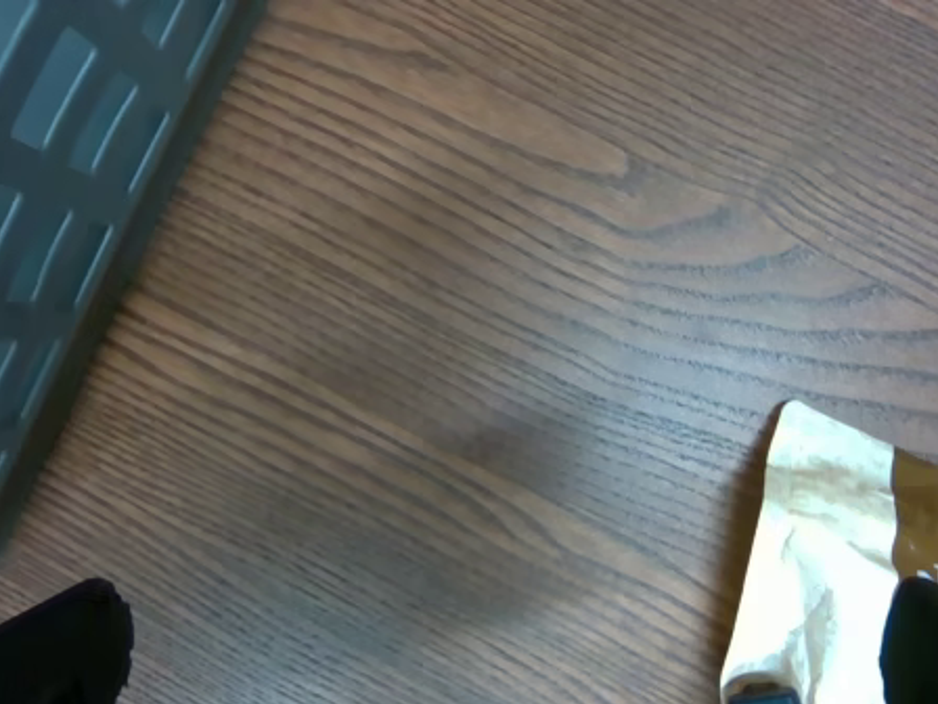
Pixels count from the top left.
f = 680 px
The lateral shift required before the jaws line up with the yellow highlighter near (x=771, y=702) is 9 cm right.
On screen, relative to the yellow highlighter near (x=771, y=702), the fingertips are higher.
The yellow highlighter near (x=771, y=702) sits 21 cm from the camera.
